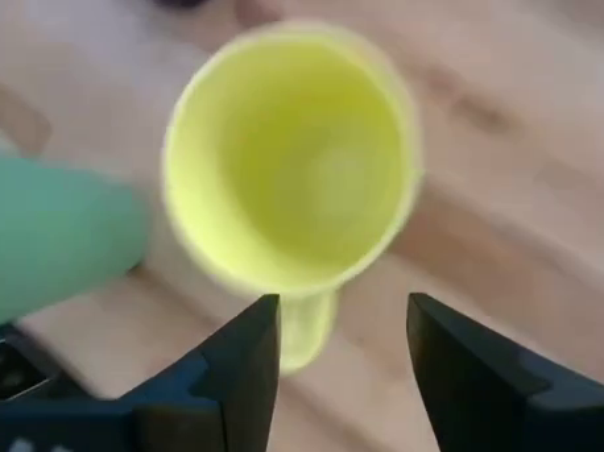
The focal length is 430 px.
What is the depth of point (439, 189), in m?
0.213
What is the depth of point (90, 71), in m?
0.275
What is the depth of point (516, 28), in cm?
20.0
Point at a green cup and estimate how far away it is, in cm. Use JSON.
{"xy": [12, 231], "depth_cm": 16.2}
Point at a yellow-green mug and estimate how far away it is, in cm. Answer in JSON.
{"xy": [293, 164], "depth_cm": 23.2}
